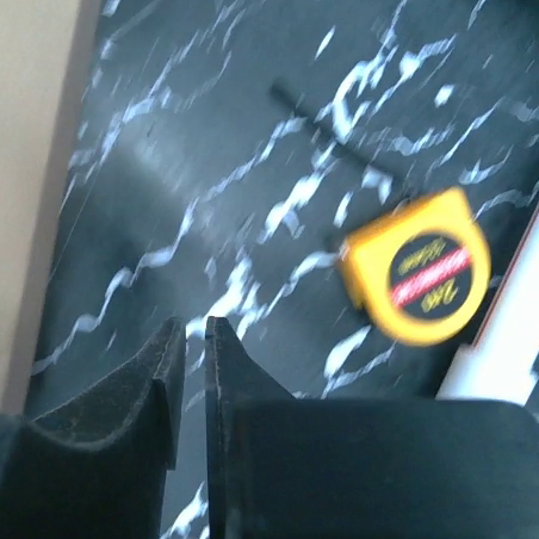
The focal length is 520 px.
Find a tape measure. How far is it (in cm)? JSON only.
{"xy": [414, 258], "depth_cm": 21.2}
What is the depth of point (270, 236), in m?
0.219
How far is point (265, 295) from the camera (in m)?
0.223
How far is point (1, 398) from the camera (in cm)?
20.6
